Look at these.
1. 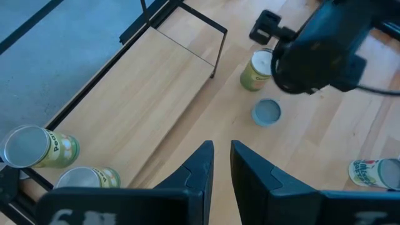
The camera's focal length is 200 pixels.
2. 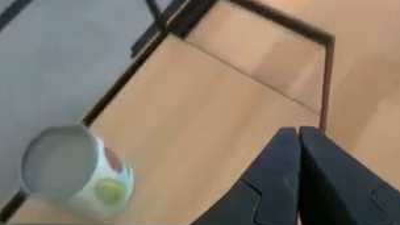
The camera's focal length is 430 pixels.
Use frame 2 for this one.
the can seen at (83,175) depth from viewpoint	35 centimetres
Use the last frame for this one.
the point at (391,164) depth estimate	42 centimetres
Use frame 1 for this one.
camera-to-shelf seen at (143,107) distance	45 centimetres
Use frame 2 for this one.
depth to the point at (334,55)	48 centimetres
